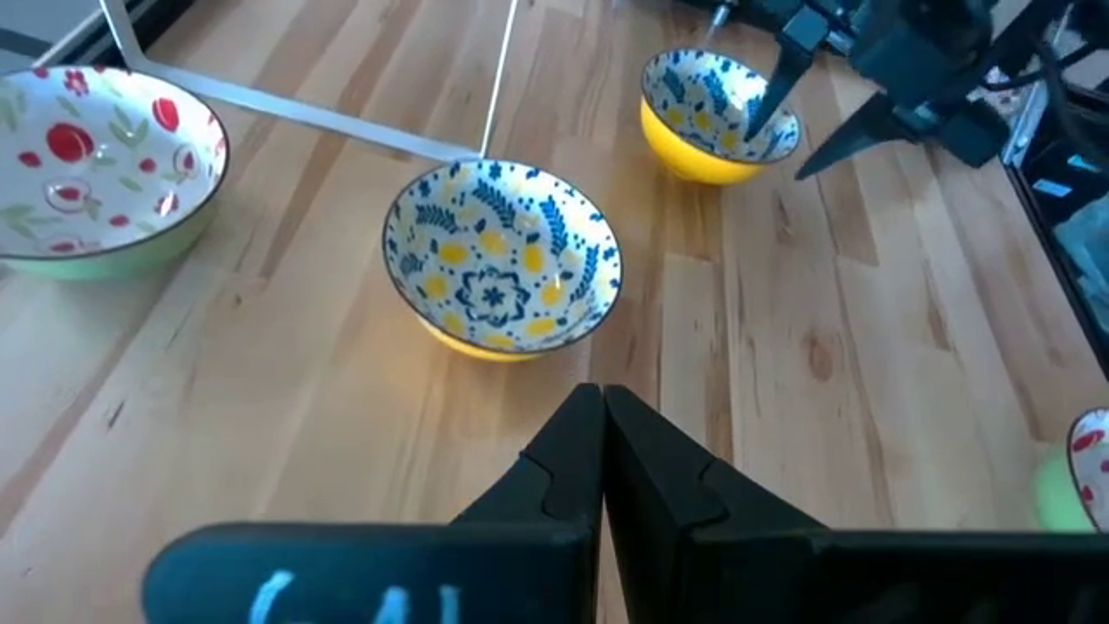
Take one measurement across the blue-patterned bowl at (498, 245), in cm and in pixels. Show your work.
True size: about 11.2 cm
Edge pixels: (409, 302), (597, 209)
Apparent size = sqrt((597 - 409)^2 + (302 - 209)^2) = 210 px
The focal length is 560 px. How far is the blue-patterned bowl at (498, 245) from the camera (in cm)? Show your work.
Depth = focal length * true size / apparent size = 560 * 11.2 / 210 = 29.9 cm
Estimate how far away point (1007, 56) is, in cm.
58.7
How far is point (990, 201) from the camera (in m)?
0.524
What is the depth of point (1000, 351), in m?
0.415
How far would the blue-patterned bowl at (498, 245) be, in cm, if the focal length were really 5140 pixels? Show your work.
Depth = focal length * true size / apparent size = 5140 * 11.2 / 210 = 274.1 cm
